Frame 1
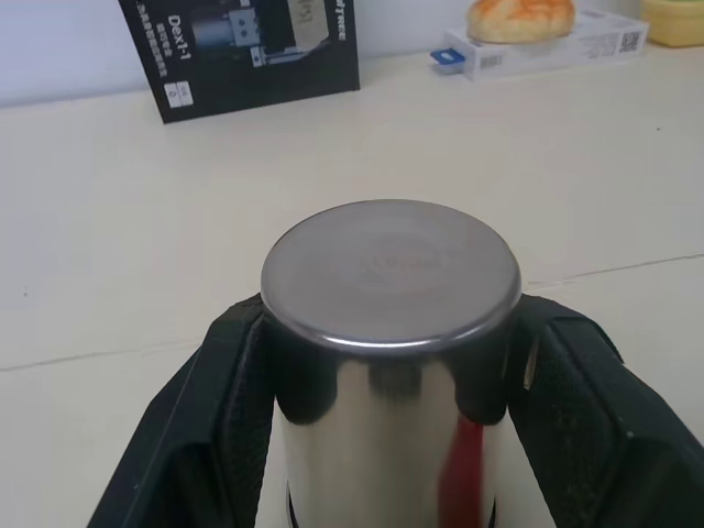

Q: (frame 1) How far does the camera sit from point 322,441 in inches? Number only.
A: 3.1
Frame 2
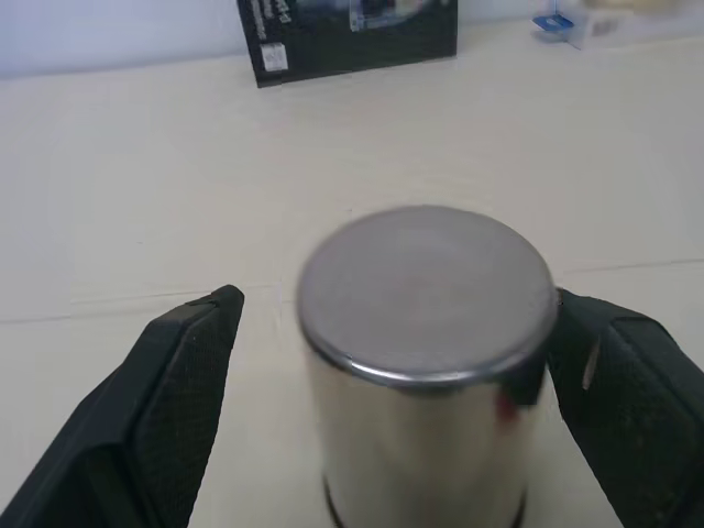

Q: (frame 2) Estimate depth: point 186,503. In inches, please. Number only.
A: 2.7
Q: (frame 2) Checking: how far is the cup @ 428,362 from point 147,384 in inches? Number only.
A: 1.6
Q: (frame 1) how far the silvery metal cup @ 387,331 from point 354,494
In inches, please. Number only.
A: 1.5
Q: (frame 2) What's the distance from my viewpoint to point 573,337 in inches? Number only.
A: 3.1
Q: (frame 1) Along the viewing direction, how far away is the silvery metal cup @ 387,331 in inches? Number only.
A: 2.7
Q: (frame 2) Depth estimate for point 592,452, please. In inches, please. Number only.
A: 3.0
